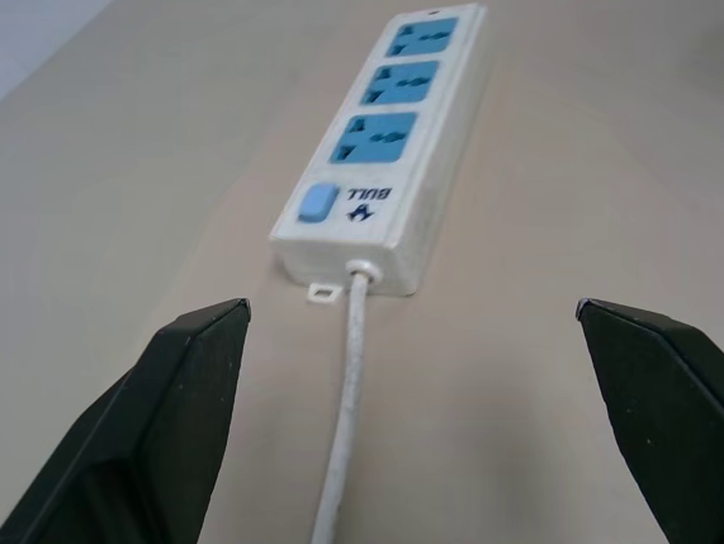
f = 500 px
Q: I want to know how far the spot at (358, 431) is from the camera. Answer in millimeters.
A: 175 millimeters
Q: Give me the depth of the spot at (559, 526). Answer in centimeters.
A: 13.5 centimeters
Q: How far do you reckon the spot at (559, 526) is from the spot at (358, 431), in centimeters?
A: 7.0 centimeters
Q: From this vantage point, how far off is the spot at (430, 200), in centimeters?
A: 20.7 centimeters
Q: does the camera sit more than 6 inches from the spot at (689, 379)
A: No
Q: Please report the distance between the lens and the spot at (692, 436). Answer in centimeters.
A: 6.8 centimeters
